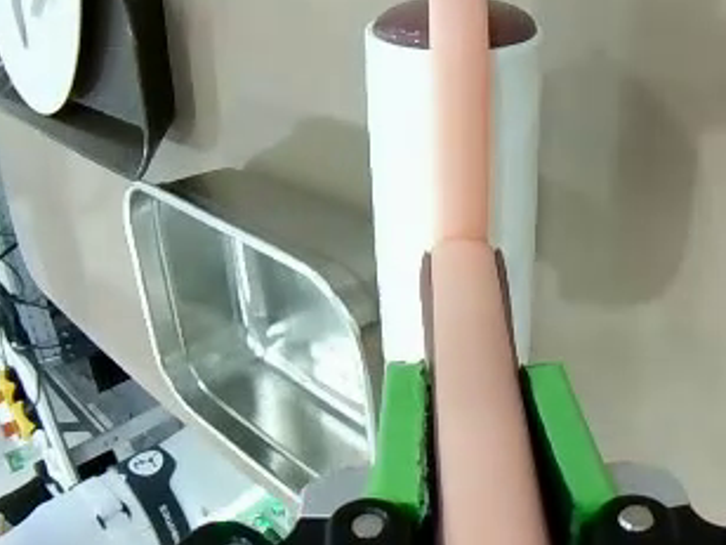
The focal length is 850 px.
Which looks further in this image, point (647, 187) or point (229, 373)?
point (229, 373)

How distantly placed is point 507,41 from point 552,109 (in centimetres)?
7.7

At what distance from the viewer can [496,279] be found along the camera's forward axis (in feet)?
0.53

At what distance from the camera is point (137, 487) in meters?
0.81

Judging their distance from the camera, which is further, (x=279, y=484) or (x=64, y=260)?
(x=64, y=260)

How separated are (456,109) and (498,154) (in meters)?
0.03

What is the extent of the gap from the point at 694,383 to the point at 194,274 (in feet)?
0.89

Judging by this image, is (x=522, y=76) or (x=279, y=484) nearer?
(x=522, y=76)

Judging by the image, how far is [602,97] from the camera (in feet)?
0.78

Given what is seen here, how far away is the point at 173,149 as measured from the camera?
0.48 m

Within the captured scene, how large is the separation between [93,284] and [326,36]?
436 mm

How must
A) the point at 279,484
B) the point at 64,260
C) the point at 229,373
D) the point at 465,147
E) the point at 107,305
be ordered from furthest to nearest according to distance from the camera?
the point at 64,260 > the point at 107,305 > the point at 229,373 > the point at 279,484 > the point at 465,147

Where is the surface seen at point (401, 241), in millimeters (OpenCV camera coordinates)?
(9, -7, 199)

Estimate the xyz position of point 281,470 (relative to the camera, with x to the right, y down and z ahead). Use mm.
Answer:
(-39, 91, 386)

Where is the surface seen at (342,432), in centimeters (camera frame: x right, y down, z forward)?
(-1.1, 7.7, 40.7)

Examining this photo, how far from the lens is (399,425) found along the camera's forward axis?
0.443ft

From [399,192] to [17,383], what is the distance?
2.08 metres

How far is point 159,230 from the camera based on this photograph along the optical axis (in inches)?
16.41

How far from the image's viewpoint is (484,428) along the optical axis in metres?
0.13

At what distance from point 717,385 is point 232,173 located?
0.26m

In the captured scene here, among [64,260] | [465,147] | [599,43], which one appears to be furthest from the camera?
[64,260]

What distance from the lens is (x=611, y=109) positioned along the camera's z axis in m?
0.24

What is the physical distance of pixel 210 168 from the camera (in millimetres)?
450
